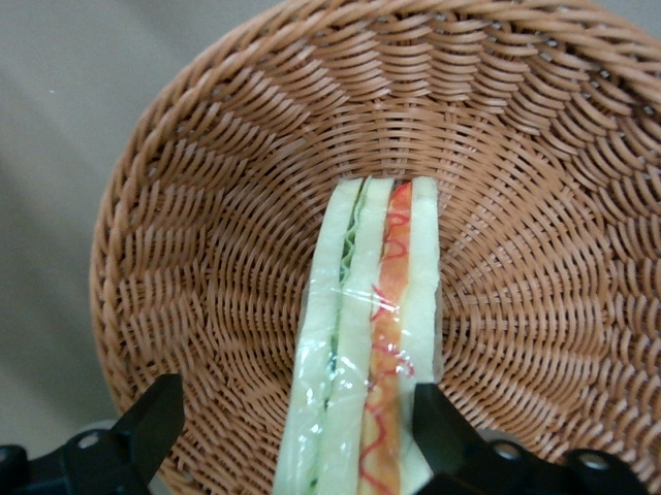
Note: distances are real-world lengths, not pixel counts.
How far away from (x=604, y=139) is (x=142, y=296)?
0.739 feet

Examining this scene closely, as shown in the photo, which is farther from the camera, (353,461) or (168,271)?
(168,271)

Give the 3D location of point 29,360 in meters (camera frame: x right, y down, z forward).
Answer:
(-0.211, 0.075, 0.277)

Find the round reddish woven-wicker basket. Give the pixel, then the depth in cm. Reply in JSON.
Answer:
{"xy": [207, 206], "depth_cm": 21.3}

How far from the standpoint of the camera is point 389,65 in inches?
6.74

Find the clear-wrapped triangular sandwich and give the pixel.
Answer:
(366, 361)

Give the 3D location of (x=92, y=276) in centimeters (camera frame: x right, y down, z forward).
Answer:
(-11.4, 1.1, 18.9)

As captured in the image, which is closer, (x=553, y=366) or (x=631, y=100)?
(x=631, y=100)

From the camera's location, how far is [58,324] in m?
0.266

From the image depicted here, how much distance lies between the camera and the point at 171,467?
0.692 feet

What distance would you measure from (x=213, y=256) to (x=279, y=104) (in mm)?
93

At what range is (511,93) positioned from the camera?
170mm

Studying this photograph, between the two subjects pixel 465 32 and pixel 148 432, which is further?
pixel 465 32

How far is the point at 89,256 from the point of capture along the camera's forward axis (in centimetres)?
25.0

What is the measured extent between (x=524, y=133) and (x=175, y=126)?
158mm

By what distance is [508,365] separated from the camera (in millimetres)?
210

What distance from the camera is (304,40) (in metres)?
0.156

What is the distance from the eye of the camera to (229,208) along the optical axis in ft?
0.715

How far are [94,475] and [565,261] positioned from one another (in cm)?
20.1
